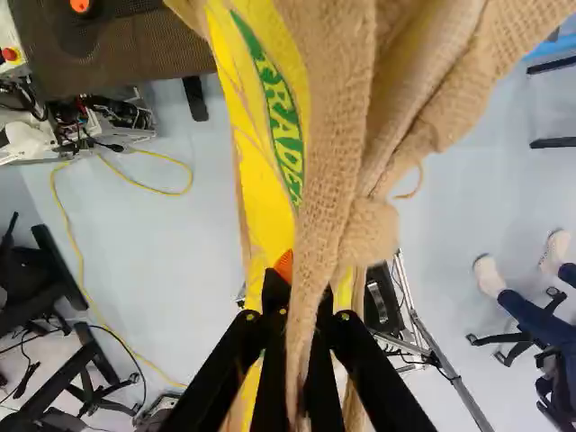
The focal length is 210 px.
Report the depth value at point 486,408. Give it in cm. 166.6 centimetres
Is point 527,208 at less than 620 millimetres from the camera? no
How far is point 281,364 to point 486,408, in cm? 262.2 centimetres
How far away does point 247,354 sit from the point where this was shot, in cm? 11.9 centimetres
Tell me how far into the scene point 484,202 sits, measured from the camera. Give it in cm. 115.8 centimetres
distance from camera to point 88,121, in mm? 658 millimetres
